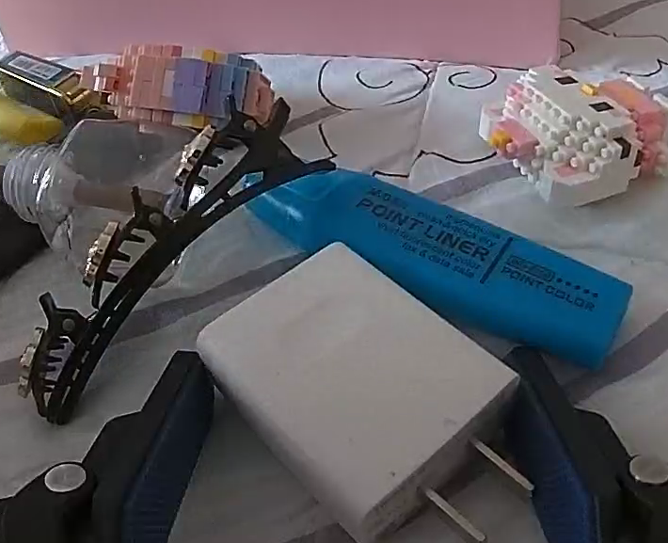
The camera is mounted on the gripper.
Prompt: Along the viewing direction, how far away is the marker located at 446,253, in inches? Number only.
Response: 4.8

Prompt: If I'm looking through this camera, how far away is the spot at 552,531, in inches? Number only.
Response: 3.2

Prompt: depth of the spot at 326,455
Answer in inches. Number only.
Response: 3.5

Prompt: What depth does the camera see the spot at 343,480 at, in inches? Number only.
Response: 3.4

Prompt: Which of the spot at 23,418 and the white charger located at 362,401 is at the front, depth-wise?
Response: white charger located at 362,401

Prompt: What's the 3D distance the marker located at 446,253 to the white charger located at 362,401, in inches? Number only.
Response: 1.7

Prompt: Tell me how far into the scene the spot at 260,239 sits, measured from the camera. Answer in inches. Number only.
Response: 5.9

